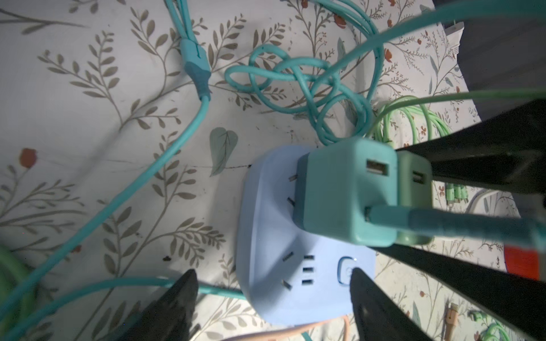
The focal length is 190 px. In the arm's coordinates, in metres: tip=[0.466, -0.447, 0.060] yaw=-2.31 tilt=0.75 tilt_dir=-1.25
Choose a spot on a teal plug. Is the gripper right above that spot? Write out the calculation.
Teal plug: pixel (340, 192)
Where the gripper would land: (265, 276)
Offset right in the picture ≈ 0.015 m
Offset up in the picture ≈ 0.040 m
Picture right, in the arm's axes = (cos(yaw), sin(yaw)) = (cos(-2.31), sin(-2.31)) = (-0.674, -0.739)
Picture up, in the arm's axes = (-sin(yaw), cos(yaw)) = (0.739, -0.674)
Move = offset right · picture right + offset up · picture up = 0.015 · (-0.674, -0.739) + 0.040 · (0.739, -0.674) = (0.019, -0.038) m
Goal = tip + move = (0.466, -0.447) + (0.019, -0.038) = (0.485, -0.485) m
Length of the move = √(0.019² + (-0.038)²) = 0.042 m
Lined up (within 0.02 m)? 0.042 ≥ 0.02, so no
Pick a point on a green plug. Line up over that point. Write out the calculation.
Green plug: pixel (415, 189)
Where the gripper would land: (265, 276)
Offset right in the picture ≈ 0.054 m
Offset up in the picture ≈ 0.041 m
Picture right, in the arm's axes = (cos(yaw), sin(yaw)) = (cos(-2.31), sin(-2.31)) = (-0.674, -0.739)
Picture up, in the arm's axes = (-sin(yaw), cos(yaw)) = (0.739, -0.674)
Move = offset right · picture right + offset up · picture up = 0.054 · (-0.674, -0.739) + 0.041 · (0.739, -0.674) = (-0.006, -0.068) m
Goal = tip + move = (0.466, -0.447) + (-0.006, -0.068) = (0.460, -0.515) m
Length of the move = √((-0.006)² + (-0.068)²) = 0.068 m
Lined up before moving (within 0.02 m)? 0.068 ≥ 0.02, so no
